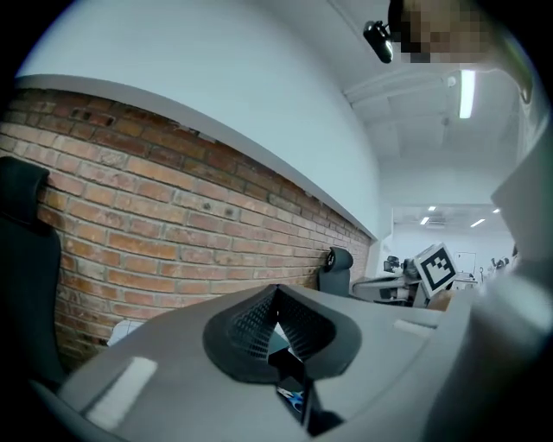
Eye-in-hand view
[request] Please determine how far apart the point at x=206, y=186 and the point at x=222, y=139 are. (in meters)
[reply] Around 0.168m.
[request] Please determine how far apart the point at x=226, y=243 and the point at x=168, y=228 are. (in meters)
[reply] Around 0.205m.
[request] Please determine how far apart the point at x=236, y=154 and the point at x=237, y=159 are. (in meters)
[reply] Around 0.018m.
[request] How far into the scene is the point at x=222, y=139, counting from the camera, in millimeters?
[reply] About 376mm.
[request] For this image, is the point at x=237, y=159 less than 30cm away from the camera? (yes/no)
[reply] No
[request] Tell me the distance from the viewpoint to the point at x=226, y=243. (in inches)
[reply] Its depth is about 18.3in.
